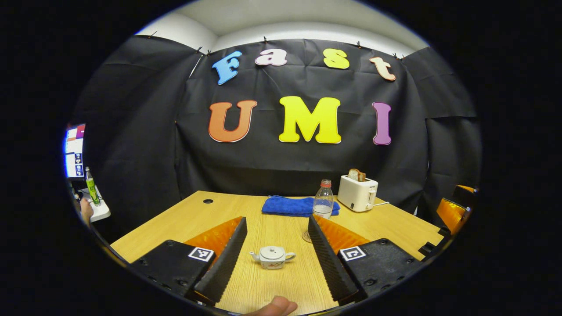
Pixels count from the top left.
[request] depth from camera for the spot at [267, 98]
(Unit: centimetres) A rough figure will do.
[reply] About 76 cm.
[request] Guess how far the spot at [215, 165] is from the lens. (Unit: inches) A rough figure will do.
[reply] I'd estimate 30 in.
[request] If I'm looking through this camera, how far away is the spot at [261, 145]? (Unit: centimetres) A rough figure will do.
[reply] It's roughly 75 cm from the lens.
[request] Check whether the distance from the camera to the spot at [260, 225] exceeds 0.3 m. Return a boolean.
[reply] true
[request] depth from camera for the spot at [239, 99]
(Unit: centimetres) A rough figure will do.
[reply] It's roughly 78 cm from the lens.
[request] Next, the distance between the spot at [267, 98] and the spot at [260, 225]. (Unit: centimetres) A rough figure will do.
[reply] Close to 75 cm.
